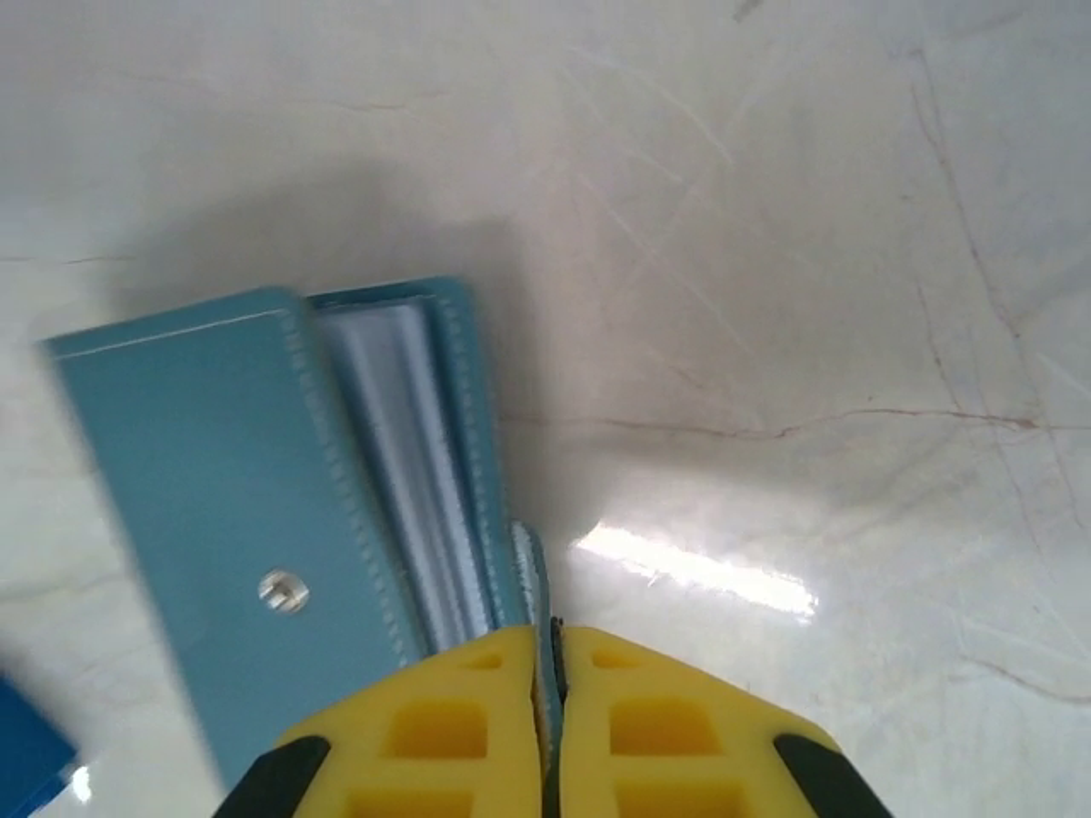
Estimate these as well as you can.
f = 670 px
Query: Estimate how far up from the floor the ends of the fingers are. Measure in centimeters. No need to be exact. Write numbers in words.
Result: four centimetres
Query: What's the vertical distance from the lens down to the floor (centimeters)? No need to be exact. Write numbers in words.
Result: eleven centimetres
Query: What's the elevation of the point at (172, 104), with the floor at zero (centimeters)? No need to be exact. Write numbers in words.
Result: zero centimetres
